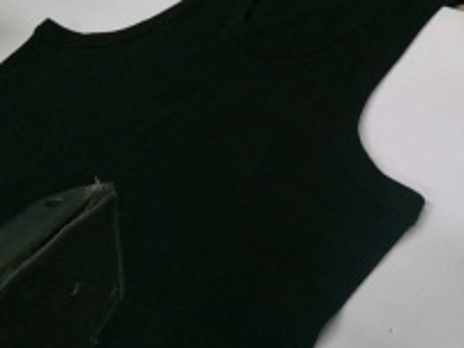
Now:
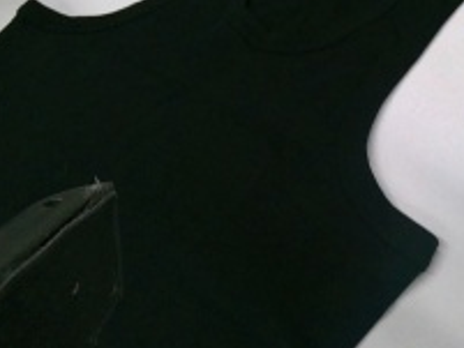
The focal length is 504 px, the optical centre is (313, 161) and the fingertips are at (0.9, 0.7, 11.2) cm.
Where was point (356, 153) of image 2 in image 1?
[349, 134]
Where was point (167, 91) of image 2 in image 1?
[175, 91]
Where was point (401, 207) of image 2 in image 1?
[390, 175]
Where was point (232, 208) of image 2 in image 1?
[238, 184]
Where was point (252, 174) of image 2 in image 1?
[256, 155]
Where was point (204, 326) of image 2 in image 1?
[216, 280]
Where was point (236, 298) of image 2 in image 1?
[245, 256]
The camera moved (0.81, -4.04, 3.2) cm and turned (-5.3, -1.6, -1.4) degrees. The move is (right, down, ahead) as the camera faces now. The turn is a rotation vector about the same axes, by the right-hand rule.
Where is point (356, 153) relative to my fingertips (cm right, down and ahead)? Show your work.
Same point in image 1: (349, 134)
Lens distortion: small
Without the rotation = (349, 134) rotated by (5.3, 1.6, 1.4) degrees = (365, 88)
Shift in y = 88 − 153 = -65 px
Pixels from centre = 88 − 161 = -73 px
Depth = (focal length × move down − pixels from centre × move ahead) ÷ shift = (504 × (-4.04) − (-73) × 3.2) ÷ (-65) = (-2036.16 − (-233.6)) ÷ (-65) = -1802.56 ÷ (-65) = 27.7 cm
Right of the camera = (x − centre x) × depth ÷ focal length = (356 − 313) × 27.7 ÷ 504 = 2.4 cm
Down from the camera = (y − centre y) × depth ÷ focal length = (153 − 161) × 27.7 ÷ 504 = -0.4 cm
Offset = (right, down, depth) − fingertips = (2.4, -0.4, 27.7) − (0.9, 0.7, 11.2) = (1.5, -1.1, 16.5) cm
Between the fingers? no
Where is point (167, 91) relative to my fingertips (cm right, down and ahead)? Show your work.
Same point in image 1: (175, 91)
Lens distortion: small
Without the rotation = (175, 91) rotated by (5.3, 1.6, 1.4) degrees = (190, 40)
Shift in y = 40 − 91 = -51 px
Pixels from centre = 40 − 161 = -121 px
Depth = (focal length × move down − pixels from centre × move ahead) ÷ shift = (504 × (-4.04) − (-121) × 3.2) ÷ (-51) = (-2036.16 − (-387.2)) ÷ (-51) = -1648.96 ÷ (-51) = 32.3 cm
Right of the camera = (x − centre x) × depth ÷ focal length = (167 − 313) × 32.3 ÷ 504 = -9.4 cm
Down from the camera = (y − centre y) × depth ÷ focal length = (91 − 161) × 32.3 ÷ 504 = -4.5 cm
Offset = (right, down, depth) − fingertips = (-9.4, -4.5, 32.3) − (0.9, 0.7, 11.2) = (-10.3, -5.2, 21.1) cm
Between the fingers? no
